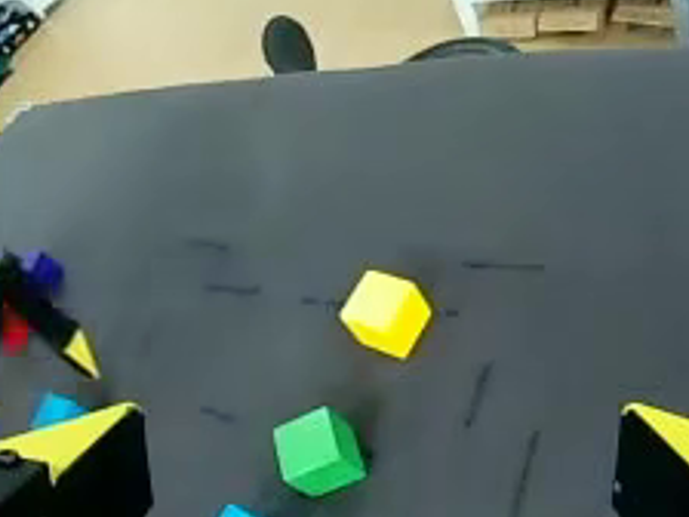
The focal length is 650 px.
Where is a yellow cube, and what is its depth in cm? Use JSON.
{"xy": [389, 315], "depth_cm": 31.3}
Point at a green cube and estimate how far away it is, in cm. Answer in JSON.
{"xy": [318, 453], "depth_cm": 27.4}
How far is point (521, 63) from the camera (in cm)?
45.4
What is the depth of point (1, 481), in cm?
6.5
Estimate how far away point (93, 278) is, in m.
0.479
